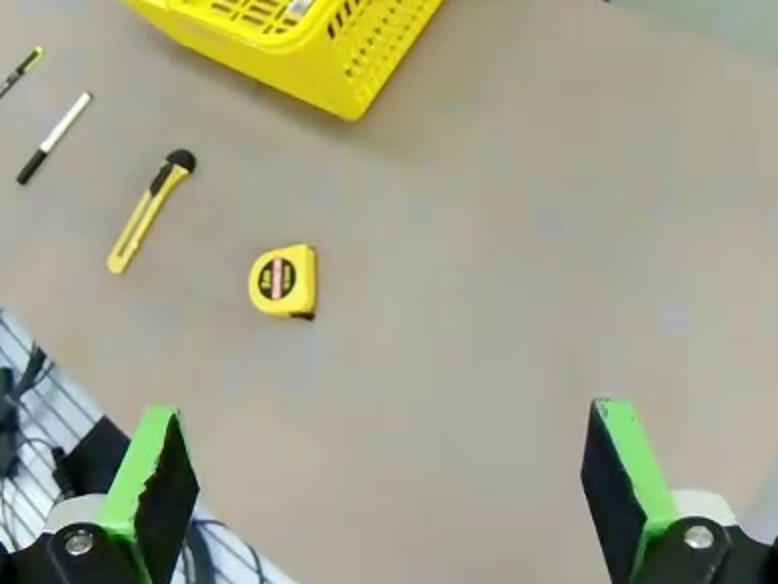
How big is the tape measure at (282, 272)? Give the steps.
Actual size ≈ 5.9 cm
Edges: (282, 249), (282, 315)
Apparent size = 315 - 249 = 66 px
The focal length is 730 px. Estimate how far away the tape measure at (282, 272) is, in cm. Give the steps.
Distance = focal length · actual size / apparent size = 730 · 5.9 / 66 = 65.3 cm
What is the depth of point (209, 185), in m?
0.713
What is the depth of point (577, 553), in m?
0.491
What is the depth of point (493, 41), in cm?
69.3
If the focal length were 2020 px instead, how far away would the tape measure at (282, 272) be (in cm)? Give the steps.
Distance = focal length · actual size / apparent size = 2020 · 5.9 / 66 = 180.6 cm
